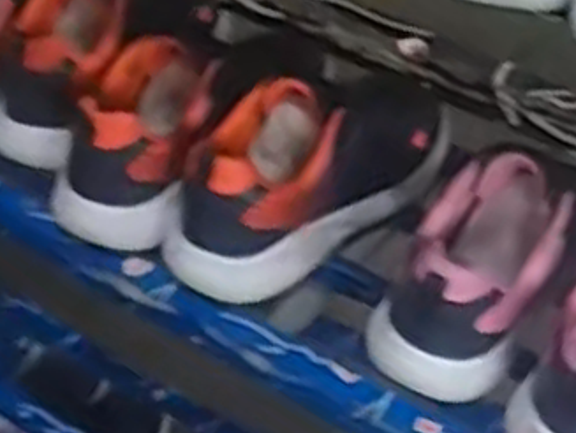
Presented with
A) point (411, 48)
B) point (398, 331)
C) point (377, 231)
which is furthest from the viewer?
point (377, 231)

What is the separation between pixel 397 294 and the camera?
27.15 inches

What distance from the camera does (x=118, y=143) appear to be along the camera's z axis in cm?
71.0

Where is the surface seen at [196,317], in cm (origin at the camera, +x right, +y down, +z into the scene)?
(-5.7, 6.4, 72.3)

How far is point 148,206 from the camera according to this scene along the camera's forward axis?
735 millimetres

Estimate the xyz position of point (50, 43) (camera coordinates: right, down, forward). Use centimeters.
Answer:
(-15.7, -11.4, 77.3)

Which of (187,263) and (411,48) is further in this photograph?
(187,263)

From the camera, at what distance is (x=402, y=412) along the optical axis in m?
0.680

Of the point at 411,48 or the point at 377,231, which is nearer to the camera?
the point at 411,48

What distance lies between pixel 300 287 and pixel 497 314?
5.95 inches

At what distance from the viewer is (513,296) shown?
25.50 inches

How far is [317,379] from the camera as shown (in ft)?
2.270

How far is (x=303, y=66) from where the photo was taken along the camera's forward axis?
879mm

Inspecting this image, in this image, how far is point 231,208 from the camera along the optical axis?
69.3 cm

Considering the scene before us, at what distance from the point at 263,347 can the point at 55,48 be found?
9.64 inches

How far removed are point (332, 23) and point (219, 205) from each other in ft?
0.618

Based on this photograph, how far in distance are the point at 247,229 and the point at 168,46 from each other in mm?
144

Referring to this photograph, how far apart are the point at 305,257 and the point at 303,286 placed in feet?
0.077

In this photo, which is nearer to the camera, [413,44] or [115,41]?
[413,44]

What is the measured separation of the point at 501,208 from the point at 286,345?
15.6 centimetres

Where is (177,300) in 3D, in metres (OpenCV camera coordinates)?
(-0.071, 0.054, 0.738)

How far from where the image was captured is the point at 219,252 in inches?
27.83

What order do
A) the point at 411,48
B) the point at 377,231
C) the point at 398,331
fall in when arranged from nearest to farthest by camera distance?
the point at 411,48, the point at 398,331, the point at 377,231
